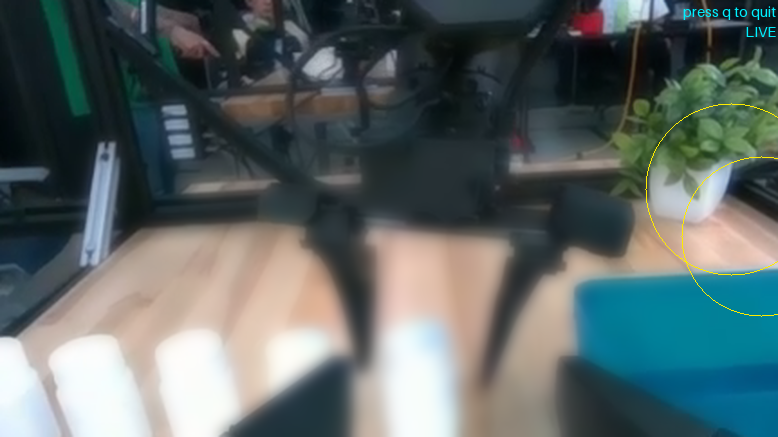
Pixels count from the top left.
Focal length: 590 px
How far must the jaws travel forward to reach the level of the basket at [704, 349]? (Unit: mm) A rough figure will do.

Measured along the approach axis, the fingertips are short of the basket at [704, 349] by 259 mm.

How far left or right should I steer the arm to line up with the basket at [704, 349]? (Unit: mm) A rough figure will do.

The side offset from the fingertips to the basket at [704, 349] works out to 186 mm to the right.

